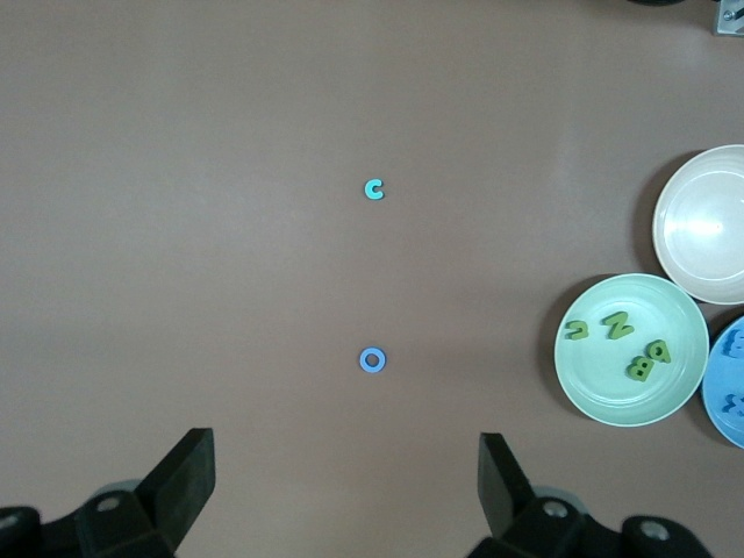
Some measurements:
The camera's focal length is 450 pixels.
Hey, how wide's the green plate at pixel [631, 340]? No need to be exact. Around 192 millimeters across.
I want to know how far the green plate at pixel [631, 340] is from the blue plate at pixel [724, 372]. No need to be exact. roughly 132 millimeters
